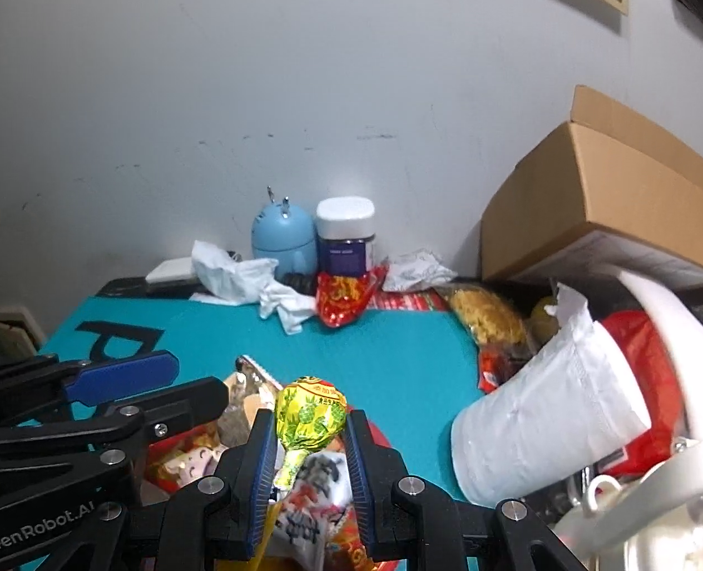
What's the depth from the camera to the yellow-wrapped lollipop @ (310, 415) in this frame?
approx. 0.10 metres

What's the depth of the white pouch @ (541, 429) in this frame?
approx. 0.16 metres

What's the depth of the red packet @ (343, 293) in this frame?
approx. 0.37 metres

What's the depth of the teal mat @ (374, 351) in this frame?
approx. 0.33 metres

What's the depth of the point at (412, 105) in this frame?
approx. 0.36 metres

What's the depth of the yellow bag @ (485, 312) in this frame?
approx. 0.33 metres

